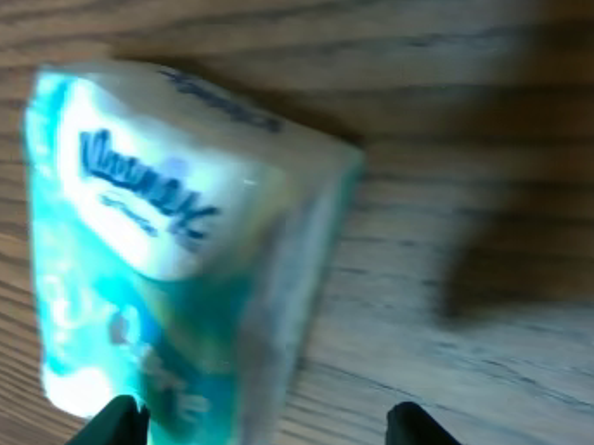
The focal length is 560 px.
Q1. How much farther than the spot at (137, 260) is the spot at (6, 265) from the camera, in inches?
A1. about 2.5 inches

Q2. Tell me the distance between the camera and the spot at (109, 272). (Unit: inches)
A2. about 3.6 inches

Q3. please estimate depth for the spot at (544, 376)
(Unit: inches)
A3. about 4.1 inches

Q4. Tell me how far into the scene the spot at (82, 130) sits, measured from the camera. (Unit: inches)
A4. about 3.4 inches

Q5. Kindly provide the distance between the spot at (239, 340) and the spot at (44, 409). (Unit: inches)
A5. about 4.5 inches

